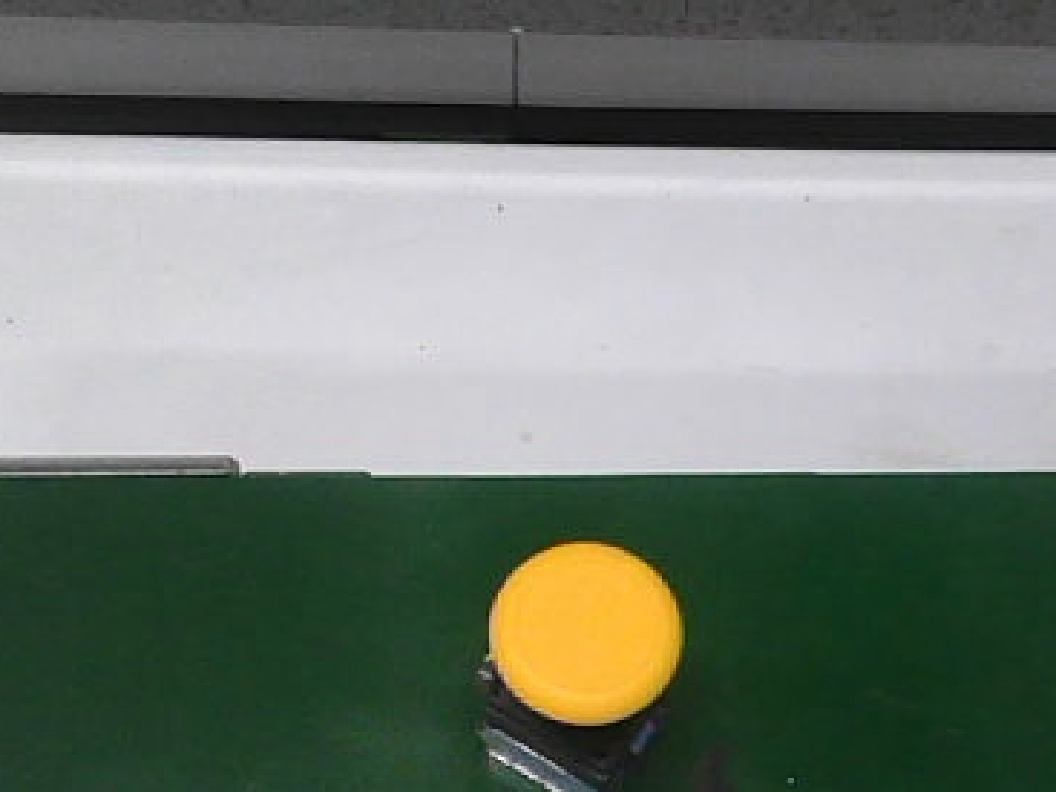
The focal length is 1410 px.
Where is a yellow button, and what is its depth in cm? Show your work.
Pixel: (585, 617)
Opposite edges: (490, 633), (680, 633)
Size in pixels = 680 - 490 = 190 px
Physical size ≈ 3.9 cm
Distance = focal length * physical size / size in pixels = 1410 * 3.9 / 190 = 28.9 cm
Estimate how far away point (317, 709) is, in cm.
34.5
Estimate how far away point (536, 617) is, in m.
0.292
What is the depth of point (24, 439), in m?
0.434
